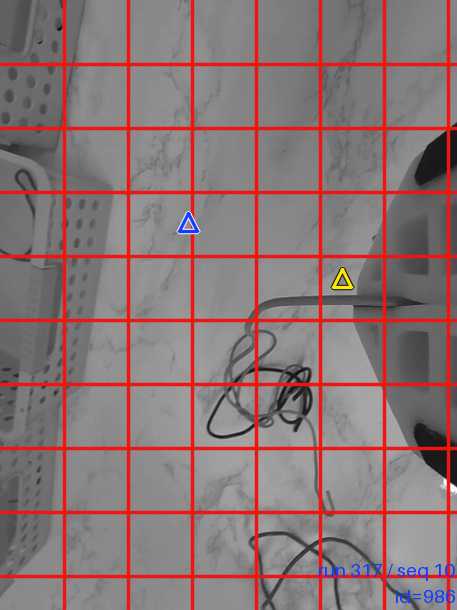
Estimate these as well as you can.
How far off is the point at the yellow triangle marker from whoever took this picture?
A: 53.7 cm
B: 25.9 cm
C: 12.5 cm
B
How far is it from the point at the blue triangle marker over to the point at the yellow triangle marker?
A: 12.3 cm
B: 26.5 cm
A
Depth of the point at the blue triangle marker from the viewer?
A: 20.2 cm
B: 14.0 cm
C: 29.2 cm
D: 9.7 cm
C
